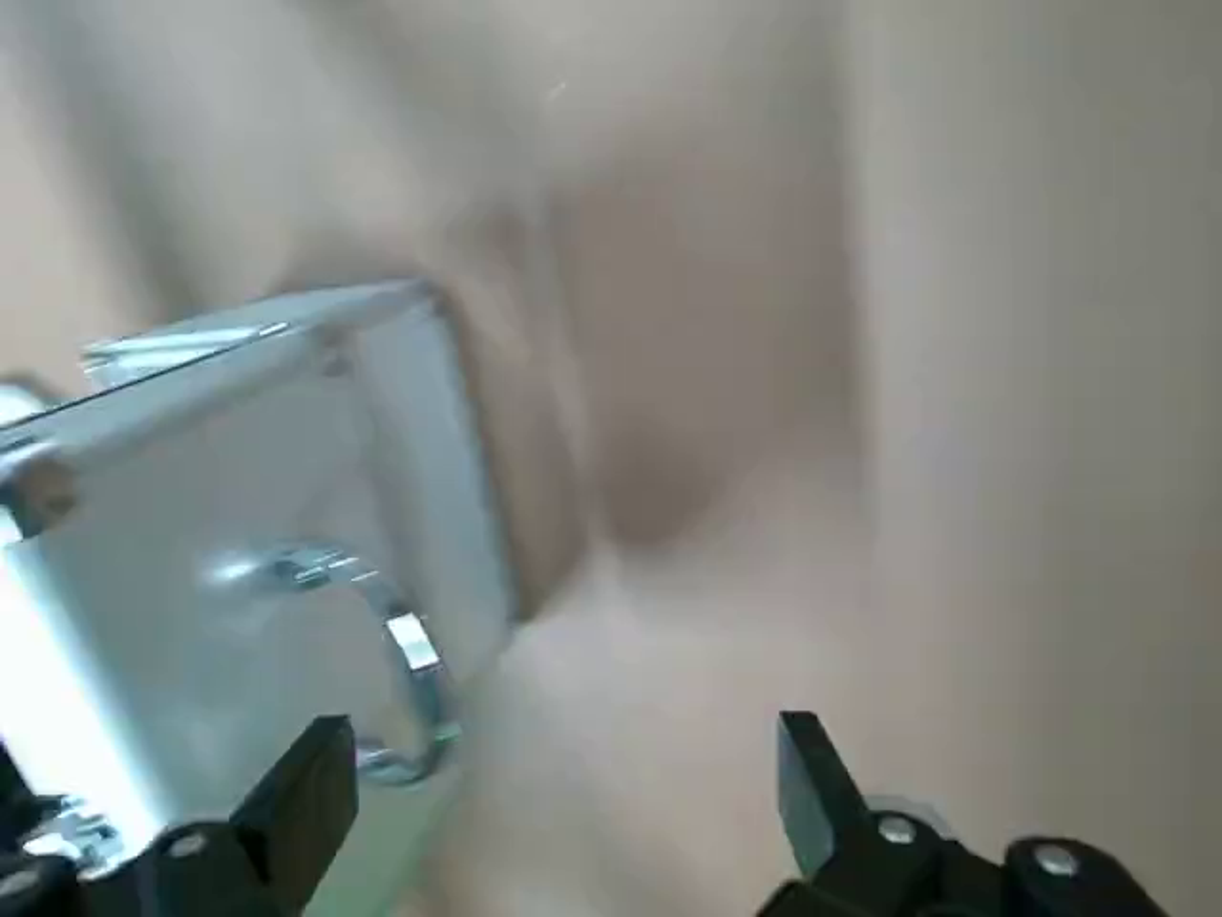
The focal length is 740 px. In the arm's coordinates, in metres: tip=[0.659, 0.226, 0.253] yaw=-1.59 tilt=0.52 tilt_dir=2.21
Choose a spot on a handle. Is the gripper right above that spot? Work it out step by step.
Handle: at (302, 568)
Going straight down, the gripper lands at: (803, 383)
Offset right in the image ≈ -0.177 m
Offset up in the image ≈ -0.057 m
Image right, in the arm's axes = (cos(yaw), sin(yaw)) = (cos(-1.59), sin(-1.59)) = (-0.019, -1.000)
Image up, in the arm's axes = (-sin(yaw), cos(yaw)) = (1.000, -0.019)
Move = offset right · image right + offset up · image up = -0.177 · (-0.019, -1.000) + (-0.057) · (1.000, -0.019) = (-0.054, 0.178) m
New position = tip + move = (0.659, 0.226) + (-0.054, 0.178) = (0.605, 0.404) m
Length of the move = √((-0.054)² + 0.178²) = 0.186 m
Lined up (within 0.02 m)? 0.186 ≥ 0.02, so no
